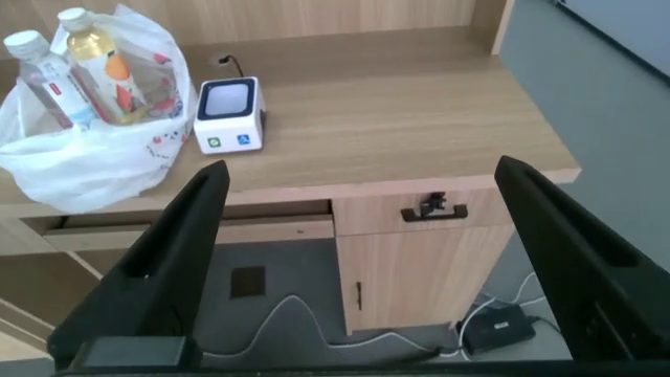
3D dist pixel (x=537, y=162) to pixel (x=469, y=354) = 30.2 in
depth at pixel (x=537, y=162) = 18.9 in
pixel (x=469, y=354) range from camera = 40.0 in
camera depth of pixel (x=58, y=221) = 20.6 in
